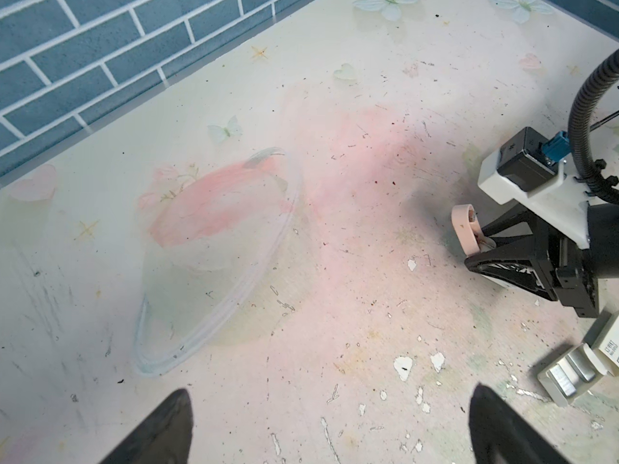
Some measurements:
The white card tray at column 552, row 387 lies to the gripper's right.
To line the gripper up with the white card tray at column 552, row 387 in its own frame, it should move 20.9 centimeters to the right and 17.8 centimeters down.
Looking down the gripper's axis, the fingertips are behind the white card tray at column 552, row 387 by 13.5 centimeters.
